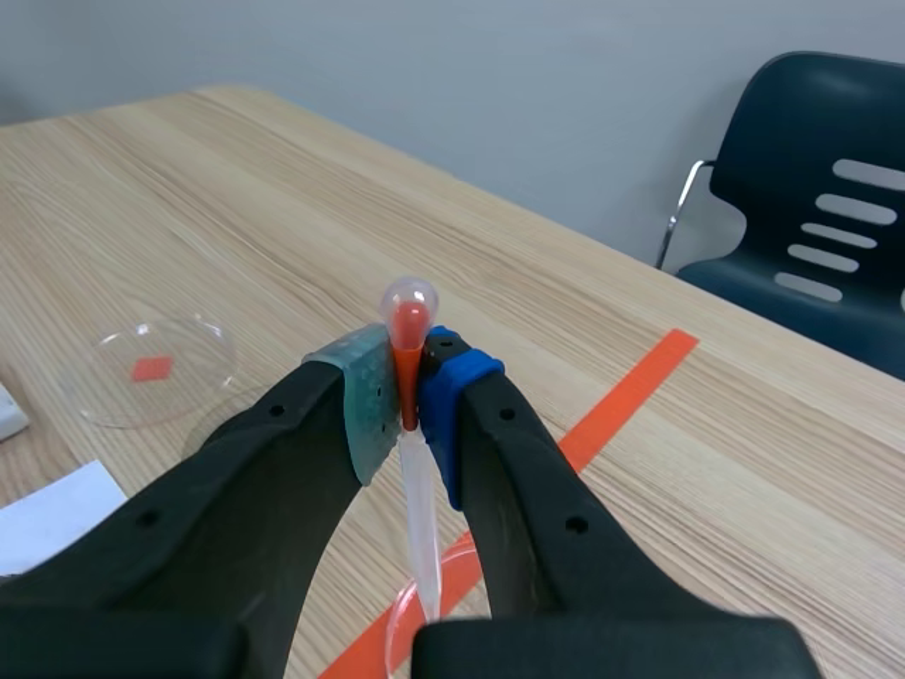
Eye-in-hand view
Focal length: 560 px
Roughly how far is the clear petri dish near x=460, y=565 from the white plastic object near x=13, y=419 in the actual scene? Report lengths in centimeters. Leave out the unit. 24.5
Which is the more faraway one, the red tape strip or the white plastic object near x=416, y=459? red tape strip
